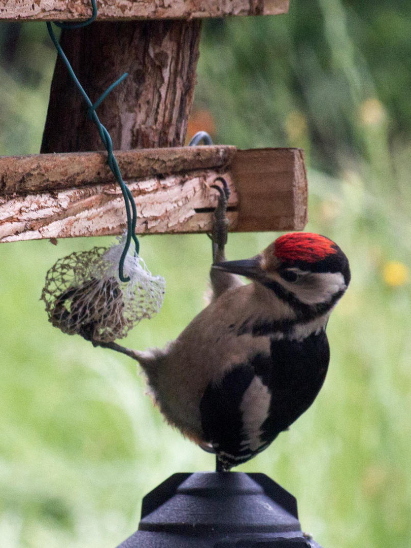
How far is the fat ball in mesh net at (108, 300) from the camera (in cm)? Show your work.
Endpoints: (48, 320), (164, 279)
Real span ~ 5.4 cm
Span in the image = sqrt((164 - 48)**2 + (320 - 279)**2) = 123 px
Focal length ~ 12660 px
Depth = focal length * real span / span in the image = 12660 * 5.4 / 123 = 555.8 cm
